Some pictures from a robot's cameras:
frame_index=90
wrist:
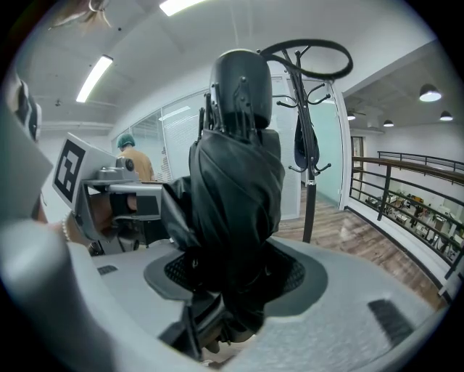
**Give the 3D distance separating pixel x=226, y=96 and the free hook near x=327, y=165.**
Approx. 63.3 centimeters

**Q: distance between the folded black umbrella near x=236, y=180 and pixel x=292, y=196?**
Approx. 185.2 centimeters

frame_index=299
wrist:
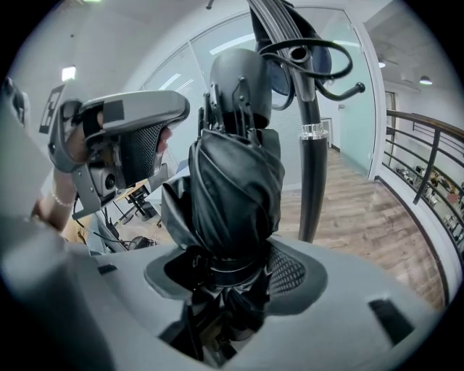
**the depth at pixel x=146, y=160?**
Approx. 10.9 centimeters

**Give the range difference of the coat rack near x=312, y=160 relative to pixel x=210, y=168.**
Approx. 8.8 centimeters

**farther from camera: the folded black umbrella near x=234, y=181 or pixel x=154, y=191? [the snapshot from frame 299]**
Pixel x=154, y=191

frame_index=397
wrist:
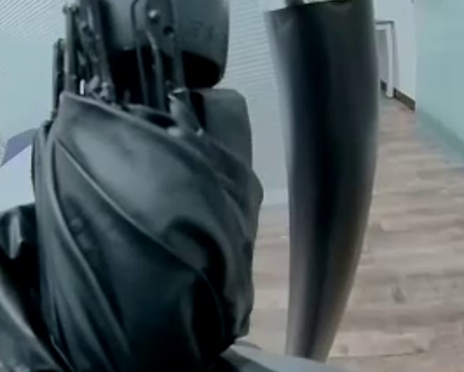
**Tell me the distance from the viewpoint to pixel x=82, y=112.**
Approx. 6.7 centimeters

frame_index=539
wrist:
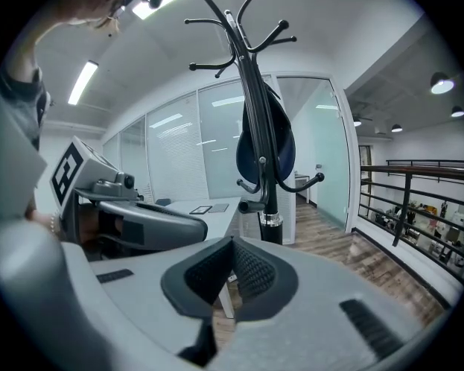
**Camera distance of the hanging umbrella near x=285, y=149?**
Approx. 23.0 centimeters

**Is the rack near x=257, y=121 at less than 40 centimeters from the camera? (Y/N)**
Y

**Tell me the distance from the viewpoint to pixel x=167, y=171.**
Approx. 159.2 centimeters

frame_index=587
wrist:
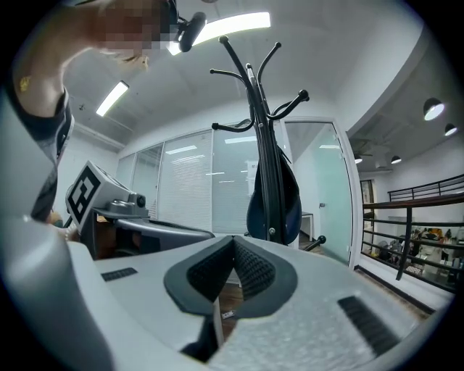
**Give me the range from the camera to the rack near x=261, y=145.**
Approx. 25.3 centimeters

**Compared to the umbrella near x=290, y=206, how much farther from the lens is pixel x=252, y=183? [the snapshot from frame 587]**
Approx. 114.1 centimeters

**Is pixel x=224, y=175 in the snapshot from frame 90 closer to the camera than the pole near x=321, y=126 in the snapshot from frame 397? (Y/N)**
Y

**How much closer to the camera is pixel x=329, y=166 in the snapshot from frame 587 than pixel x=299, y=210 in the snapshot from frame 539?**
68.8 centimeters

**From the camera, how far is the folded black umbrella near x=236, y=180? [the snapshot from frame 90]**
Approx. 6.9 centimeters

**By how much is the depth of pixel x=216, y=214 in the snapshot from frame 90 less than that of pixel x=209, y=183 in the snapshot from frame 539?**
141.5 centimeters

